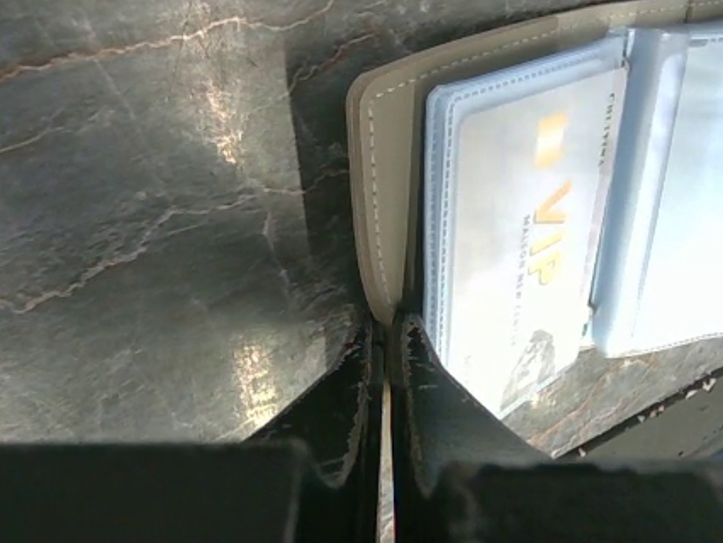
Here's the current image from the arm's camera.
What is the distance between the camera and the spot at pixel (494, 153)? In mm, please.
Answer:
Roughly 130 millimetres.
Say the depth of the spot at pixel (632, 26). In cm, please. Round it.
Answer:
Roughly 15 centimetres.
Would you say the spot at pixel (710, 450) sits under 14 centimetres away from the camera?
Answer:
No.
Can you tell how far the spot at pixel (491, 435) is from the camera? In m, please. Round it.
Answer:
Roughly 0.08 metres.
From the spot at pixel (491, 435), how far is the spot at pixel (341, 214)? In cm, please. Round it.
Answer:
Roughly 7 centimetres.
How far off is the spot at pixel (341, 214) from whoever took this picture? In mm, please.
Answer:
Roughly 140 millimetres.
